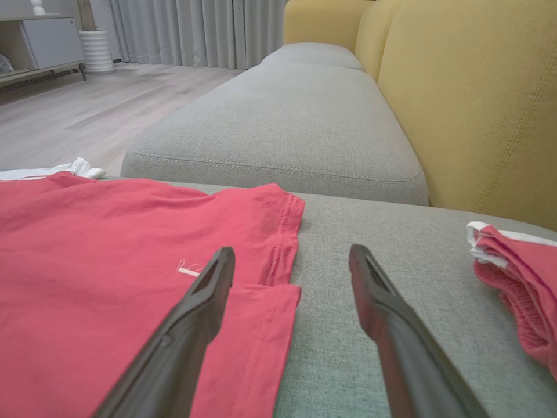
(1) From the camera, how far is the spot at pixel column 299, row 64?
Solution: approx. 121 cm
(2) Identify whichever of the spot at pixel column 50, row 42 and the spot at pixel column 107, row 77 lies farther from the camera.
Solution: the spot at pixel column 107, row 77
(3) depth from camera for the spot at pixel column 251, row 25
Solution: approx. 314 cm
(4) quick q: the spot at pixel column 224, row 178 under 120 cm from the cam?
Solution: yes
